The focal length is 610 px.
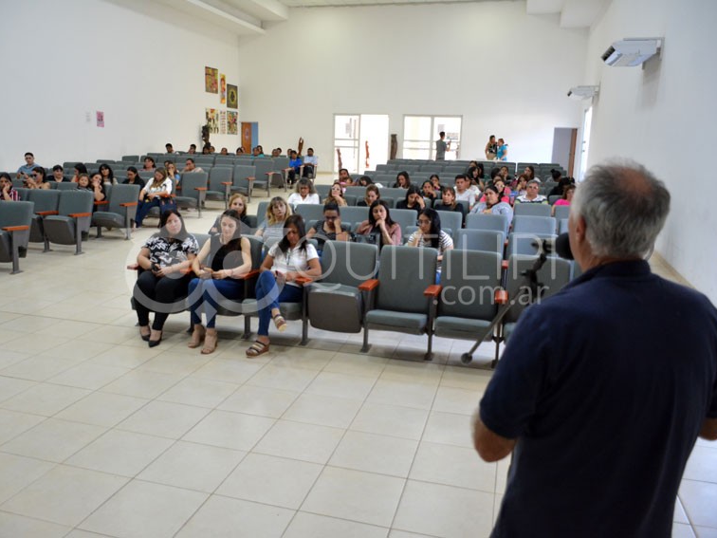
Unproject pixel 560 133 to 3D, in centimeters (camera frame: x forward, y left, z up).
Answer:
(2030, -666, 449)

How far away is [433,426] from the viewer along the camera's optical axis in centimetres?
359

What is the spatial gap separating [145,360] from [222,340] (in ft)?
2.28

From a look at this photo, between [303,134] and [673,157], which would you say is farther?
[303,134]

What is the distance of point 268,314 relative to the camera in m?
4.74

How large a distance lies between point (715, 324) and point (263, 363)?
363cm

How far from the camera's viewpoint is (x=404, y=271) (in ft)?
15.8

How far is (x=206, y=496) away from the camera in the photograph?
2.80 meters

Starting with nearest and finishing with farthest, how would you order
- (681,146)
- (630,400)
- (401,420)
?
(630,400) → (401,420) → (681,146)

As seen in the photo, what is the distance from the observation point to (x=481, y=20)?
19.7 m

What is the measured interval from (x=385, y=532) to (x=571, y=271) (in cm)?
278

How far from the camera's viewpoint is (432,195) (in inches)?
338

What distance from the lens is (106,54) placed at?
14920mm

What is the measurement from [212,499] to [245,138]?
20.8 metres

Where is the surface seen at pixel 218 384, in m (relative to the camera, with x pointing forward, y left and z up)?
(4.10, 0.95, -0.79)

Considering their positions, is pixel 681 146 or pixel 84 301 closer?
pixel 84 301

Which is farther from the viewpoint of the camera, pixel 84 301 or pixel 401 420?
pixel 84 301

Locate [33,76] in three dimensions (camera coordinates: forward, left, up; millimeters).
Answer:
(12582, 6844, 4055)

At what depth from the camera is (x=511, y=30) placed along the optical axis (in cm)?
1948

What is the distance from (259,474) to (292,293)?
2.04 m

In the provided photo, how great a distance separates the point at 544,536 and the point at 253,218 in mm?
5714

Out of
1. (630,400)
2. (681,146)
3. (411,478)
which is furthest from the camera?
(681,146)

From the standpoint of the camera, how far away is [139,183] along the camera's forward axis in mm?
10484
